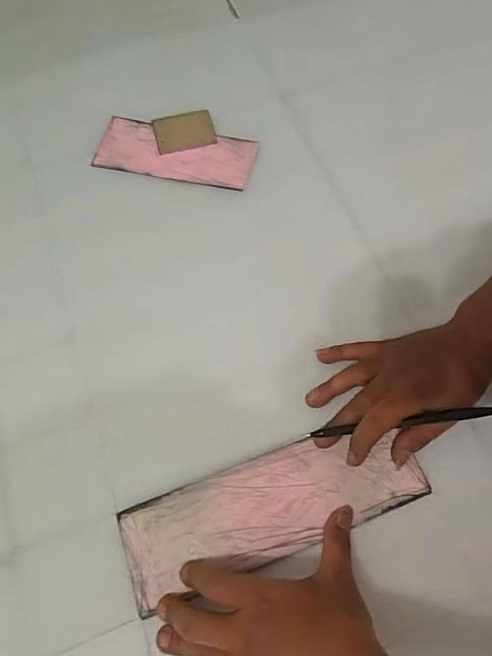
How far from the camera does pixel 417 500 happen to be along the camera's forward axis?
39.1 centimetres

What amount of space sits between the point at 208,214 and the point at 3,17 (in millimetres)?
429

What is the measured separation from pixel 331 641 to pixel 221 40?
0.65 metres

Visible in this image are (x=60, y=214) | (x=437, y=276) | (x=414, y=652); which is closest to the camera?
(x=414, y=652)

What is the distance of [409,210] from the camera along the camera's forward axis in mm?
503

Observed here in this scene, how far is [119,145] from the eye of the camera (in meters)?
0.55

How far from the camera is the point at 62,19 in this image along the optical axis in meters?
0.62

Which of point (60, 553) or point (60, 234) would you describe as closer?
point (60, 553)

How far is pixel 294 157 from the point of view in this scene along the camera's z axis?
0.53 meters

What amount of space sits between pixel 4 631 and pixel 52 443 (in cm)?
13.8

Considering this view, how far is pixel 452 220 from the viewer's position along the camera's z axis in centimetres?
48.6

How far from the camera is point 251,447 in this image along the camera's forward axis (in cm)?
42.1

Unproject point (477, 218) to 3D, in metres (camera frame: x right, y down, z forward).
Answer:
(0.250, -0.118, 0.481)

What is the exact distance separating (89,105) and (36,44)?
14.3 cm

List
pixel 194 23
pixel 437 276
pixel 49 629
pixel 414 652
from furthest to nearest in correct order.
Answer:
pixel 194 23 → pixel 437 276 → pixel 49 629 → pixel 414 652

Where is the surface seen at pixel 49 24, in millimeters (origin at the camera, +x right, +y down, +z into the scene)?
(-259, -404, 617)

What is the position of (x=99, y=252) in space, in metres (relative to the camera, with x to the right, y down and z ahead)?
(-0.155, -0.082, 0.503)

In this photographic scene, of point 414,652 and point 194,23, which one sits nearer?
point 414,652

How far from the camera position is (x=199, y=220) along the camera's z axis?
0.50 m

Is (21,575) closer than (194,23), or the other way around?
(21,575)

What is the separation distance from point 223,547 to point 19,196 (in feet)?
1.39

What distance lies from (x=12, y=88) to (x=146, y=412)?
462 mm

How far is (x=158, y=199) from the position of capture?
0.52 meters
